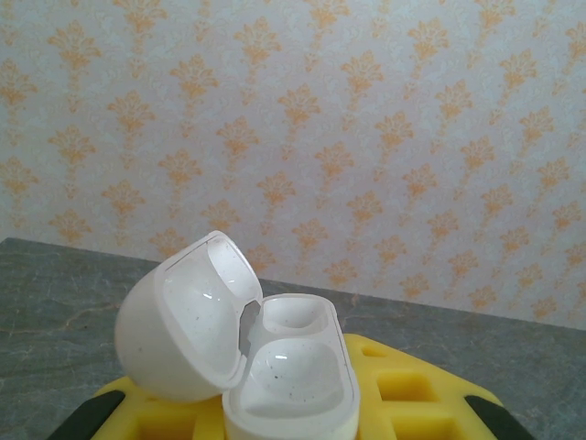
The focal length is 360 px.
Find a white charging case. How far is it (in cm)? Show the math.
Position in the image: (198, 335)
Opposite edges: (138, 282), (357, 422)
Span in the image = √((357 - 138)² + (422 - 282)²) = 260 px
Actual span ≈ 4.2 cm
Distance from the camera = focal length × actual span / span in the image = 360 × 4.2 / 260 = 5.8 cm
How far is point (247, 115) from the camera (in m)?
0.491
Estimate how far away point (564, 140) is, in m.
0.554
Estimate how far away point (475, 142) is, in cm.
54.0
